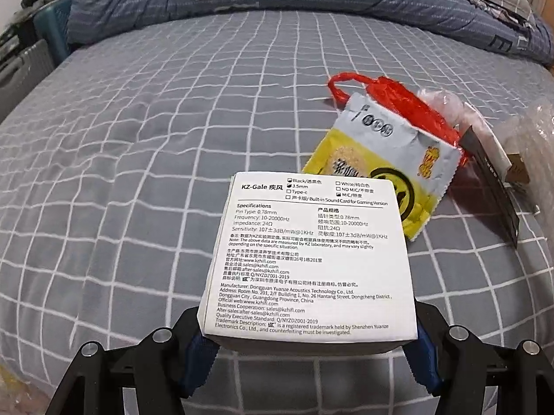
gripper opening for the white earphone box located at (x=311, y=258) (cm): 6.9
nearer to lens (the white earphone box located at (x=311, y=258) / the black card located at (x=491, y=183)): white earphone box
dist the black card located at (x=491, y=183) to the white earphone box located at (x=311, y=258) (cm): 20.5
